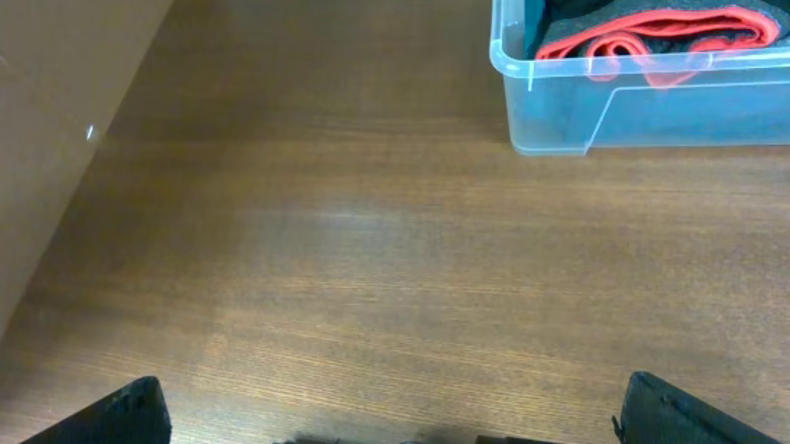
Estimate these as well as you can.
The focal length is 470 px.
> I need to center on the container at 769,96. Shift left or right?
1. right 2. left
1.
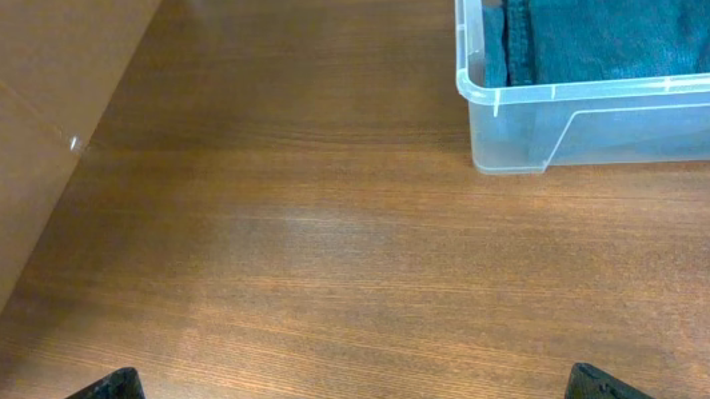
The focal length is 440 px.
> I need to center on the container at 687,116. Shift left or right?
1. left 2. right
2.
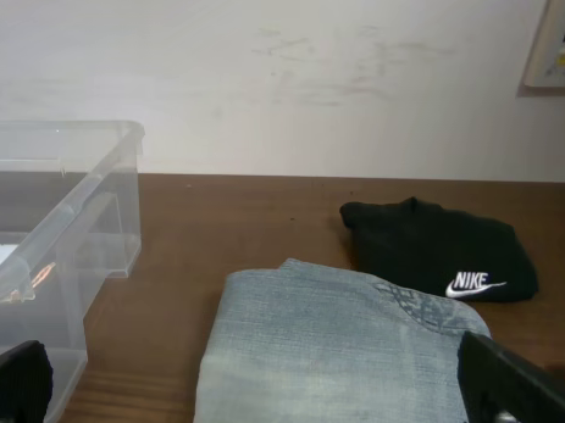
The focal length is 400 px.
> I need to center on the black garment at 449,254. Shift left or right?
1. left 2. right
2.
